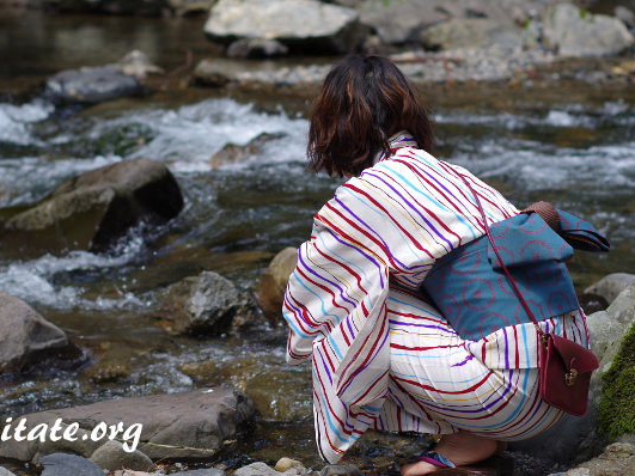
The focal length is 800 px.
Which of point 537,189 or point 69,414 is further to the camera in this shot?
point 537,189

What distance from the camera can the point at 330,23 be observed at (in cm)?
1325

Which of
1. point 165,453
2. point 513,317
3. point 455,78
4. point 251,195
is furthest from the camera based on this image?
point 455,78

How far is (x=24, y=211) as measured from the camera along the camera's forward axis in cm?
605

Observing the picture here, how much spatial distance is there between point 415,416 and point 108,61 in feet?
37.9

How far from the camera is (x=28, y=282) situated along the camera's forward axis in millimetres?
5325

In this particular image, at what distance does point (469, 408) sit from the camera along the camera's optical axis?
8.73 feet

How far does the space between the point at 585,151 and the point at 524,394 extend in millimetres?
6283

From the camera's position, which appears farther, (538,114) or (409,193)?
(538,114)

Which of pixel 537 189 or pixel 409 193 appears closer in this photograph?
pixel 409 193

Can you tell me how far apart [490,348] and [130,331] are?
8.62ft

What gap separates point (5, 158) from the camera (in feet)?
26.8

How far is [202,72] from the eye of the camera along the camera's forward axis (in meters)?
11.5

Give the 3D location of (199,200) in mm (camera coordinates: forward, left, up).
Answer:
(6892, 1021, 325)

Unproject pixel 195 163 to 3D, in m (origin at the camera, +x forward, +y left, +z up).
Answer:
(8.11, 1.24, 0.76)

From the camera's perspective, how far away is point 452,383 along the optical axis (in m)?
2.63

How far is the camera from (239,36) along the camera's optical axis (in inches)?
531

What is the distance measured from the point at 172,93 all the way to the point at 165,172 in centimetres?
485

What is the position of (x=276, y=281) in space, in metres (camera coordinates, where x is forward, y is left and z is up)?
(4.81, 0.24, -0.26)

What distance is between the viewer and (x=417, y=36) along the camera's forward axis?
14.4 meters

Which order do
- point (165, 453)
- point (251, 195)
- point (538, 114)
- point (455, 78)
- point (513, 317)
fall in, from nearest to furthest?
point (513, 317) < point (165, 453) < point (251, 195) < point (538, 114) < point (455, 78)

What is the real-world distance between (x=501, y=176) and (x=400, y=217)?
201 inches

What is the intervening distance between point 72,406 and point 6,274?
6.55ft
